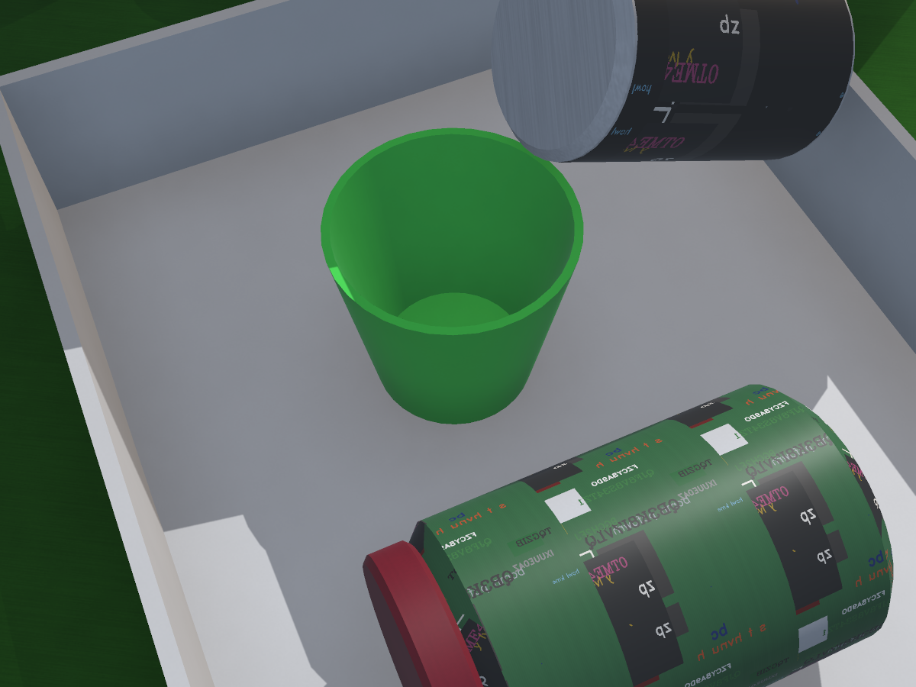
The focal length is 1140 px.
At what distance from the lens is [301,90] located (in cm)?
49.1

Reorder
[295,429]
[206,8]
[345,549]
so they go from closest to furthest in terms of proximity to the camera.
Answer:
[345,549], [295,429], [206,8]

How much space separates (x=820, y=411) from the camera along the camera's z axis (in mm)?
431

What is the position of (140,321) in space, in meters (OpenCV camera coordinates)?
(-0.127, -0.009, 0.455)

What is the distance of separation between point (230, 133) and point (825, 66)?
0.810ft

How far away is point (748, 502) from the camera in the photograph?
31.8cm

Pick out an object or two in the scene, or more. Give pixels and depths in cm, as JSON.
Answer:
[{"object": "cup", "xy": [452, 266], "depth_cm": 44.6}]

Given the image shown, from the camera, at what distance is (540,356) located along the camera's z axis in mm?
445

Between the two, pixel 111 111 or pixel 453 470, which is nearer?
pixel 453 470

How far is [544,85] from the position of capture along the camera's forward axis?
37.4 centimetres

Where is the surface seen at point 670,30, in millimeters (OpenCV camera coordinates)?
(65, -96, 350)

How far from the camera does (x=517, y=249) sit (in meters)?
0.425

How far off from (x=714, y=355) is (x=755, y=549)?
142 mm

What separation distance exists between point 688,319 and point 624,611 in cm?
17.6

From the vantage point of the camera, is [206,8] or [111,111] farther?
[206,8]

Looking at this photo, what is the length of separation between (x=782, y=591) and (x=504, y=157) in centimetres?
17.5

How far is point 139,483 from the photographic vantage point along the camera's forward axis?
383 millimetres

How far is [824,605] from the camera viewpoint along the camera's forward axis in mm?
320
